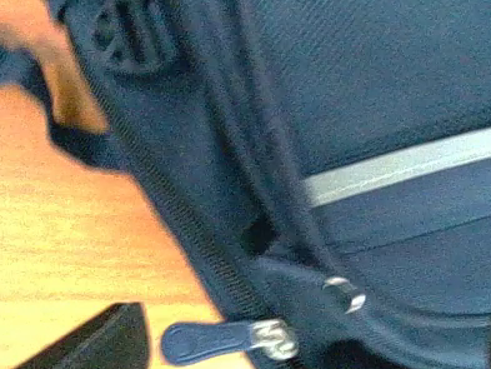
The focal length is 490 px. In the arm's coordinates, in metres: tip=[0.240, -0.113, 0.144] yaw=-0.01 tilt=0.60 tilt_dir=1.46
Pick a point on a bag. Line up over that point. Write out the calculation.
Bag: pixel (484, 16)
Spot straight below the gripper: (304, 290)
Offset right in the image ~ 0.063 m
Offset up in the image ~ 0.097 m
Image right, in the arm's axes = (cos(yaw), sin(yaw)) = (cos(-0.01), sin(-0.01)) = (1.000, -0.010)
Image up, in the arm's axes = (-sin(yaw), cos(yaw)) = (0.010, 1.000)
Move = offset right * image right + offset up * image up = 0.063 * (1.000, -0.010) + 0.097 * (0.010, 1.000) = (0.064, 0.096) m
Target = tip + move = (0.240, -0.113) + (0.064, 0.096) = (0.304, -0.017) m
Distance to move = sqrt(0.064**2 + 0.096**2) = 0.115 m
Lined up to begin with (within 0.02 m)? 0.115 >= 0.02, so no
